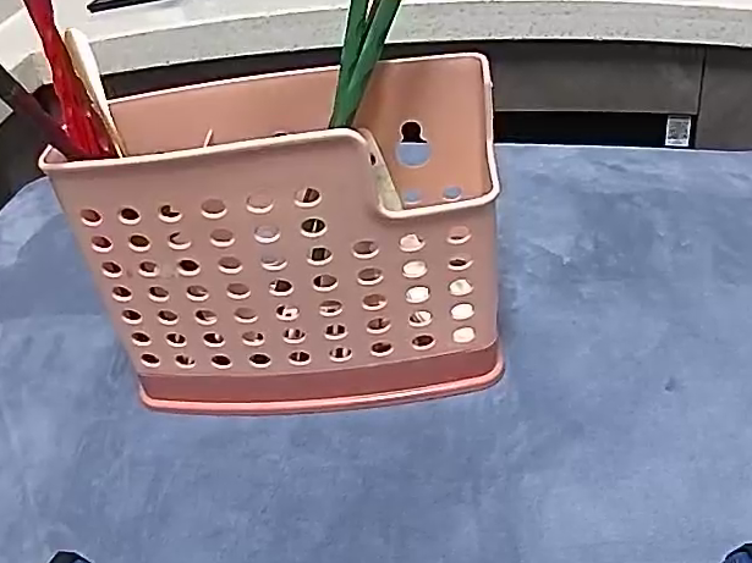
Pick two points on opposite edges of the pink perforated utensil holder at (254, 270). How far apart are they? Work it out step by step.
True size ~ 16.0 cm
Edge pixels: (259, 76), (298, 411)
Size in the image = sqrt((298 - 259)**2 + (411 - 76)**2) = 337 px
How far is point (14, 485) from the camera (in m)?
0.35
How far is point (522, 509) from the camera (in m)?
0.32
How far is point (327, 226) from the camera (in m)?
0.30
